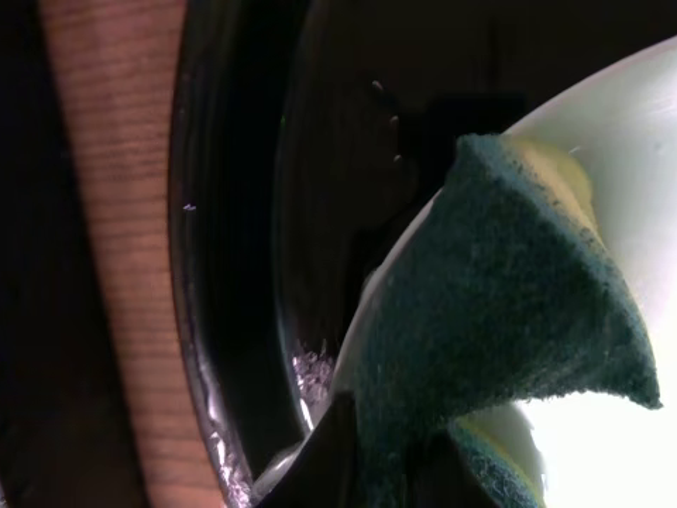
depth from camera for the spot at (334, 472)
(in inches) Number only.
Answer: 2.5
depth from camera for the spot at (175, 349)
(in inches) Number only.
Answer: 4.9
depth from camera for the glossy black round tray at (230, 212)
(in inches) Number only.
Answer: 4.2
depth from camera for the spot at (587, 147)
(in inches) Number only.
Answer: 3.4
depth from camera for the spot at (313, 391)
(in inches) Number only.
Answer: 4.4
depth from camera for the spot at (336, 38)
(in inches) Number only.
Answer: 3.7
